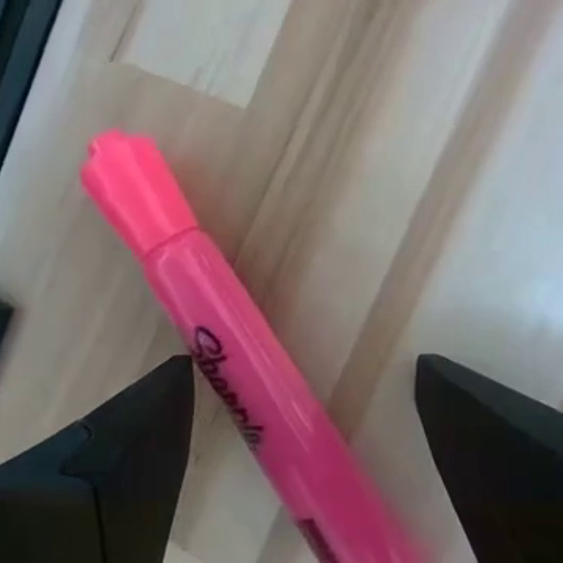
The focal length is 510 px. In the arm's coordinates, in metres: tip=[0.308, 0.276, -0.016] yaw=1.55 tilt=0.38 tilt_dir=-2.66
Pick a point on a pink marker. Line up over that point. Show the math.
Pink marker: at (352, 530)
Spot straight below the gripper: (308, 369)
Offset right in the image ~ 0.010 m
Offset up in the image ~ -0.023 m
Image right, in the arm's axes = (cos(yaw), sin(yaw)) = (cos(1.55), sin(1.55)) = (0.021, 1.000)
Image up, in the arm's axes = (-sin(yaw), cos(yaw)) = (-1.000, 0.021)
Move = offset right * image right + offset up * image up = 0.010 * (0.021, 1.000) + (-0.023) * (-1.000, 0.021) = (0.023, 0.010) m
New position = tip + move = (0.308, 0.276) + (0.023, 0.010) = (0.331, 0.286) m
Distance to move = sqrt(0.023**2 + 0.010**2) = 0.025 m
Already lined up (within 0.02 m)? 0.025 >= 0.02, so no
